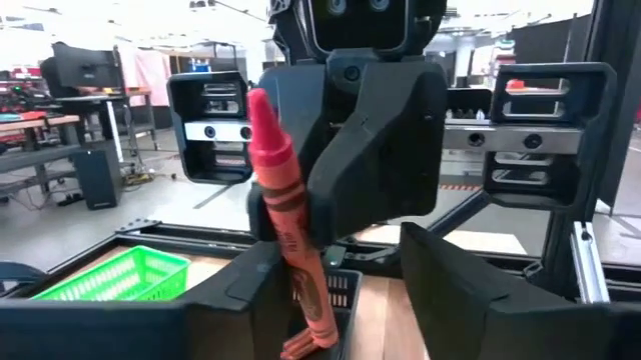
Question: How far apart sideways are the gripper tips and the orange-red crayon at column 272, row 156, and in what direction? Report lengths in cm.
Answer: About 1.9cm left.

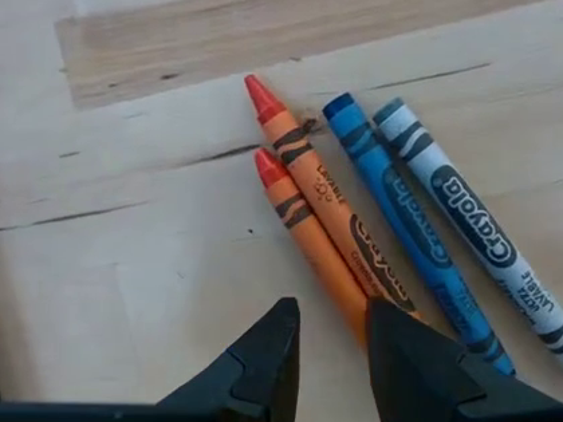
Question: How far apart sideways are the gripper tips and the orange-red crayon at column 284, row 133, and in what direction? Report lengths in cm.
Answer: About 1.3cm left.

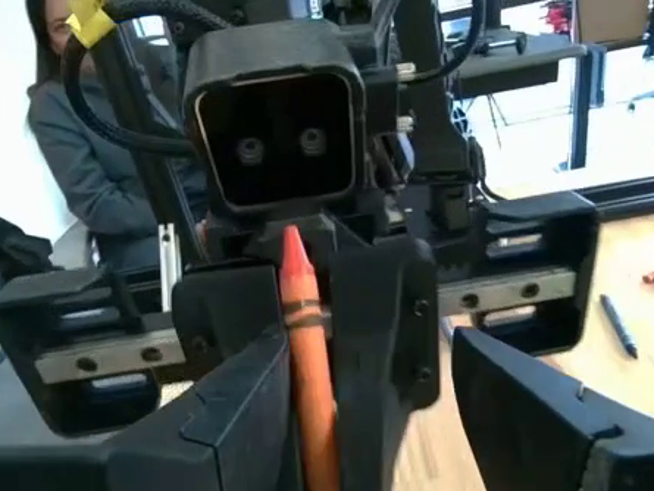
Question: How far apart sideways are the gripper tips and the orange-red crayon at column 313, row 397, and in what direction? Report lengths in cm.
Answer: About 1.5cm left.

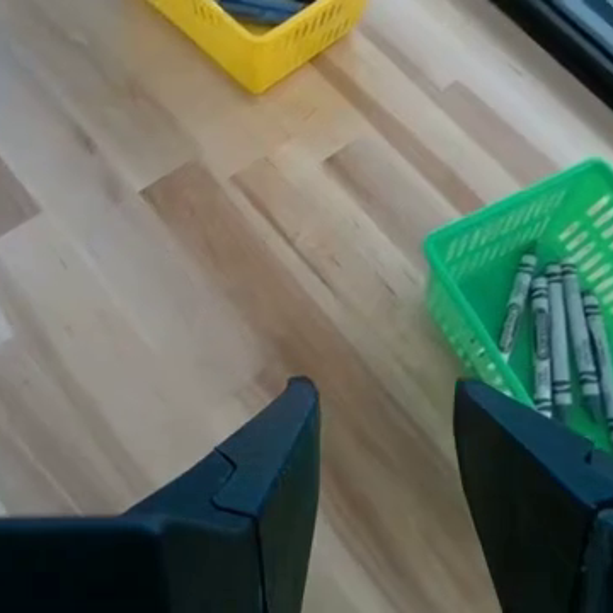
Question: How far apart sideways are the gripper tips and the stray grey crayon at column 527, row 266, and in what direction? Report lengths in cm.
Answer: About 8.9cm right.

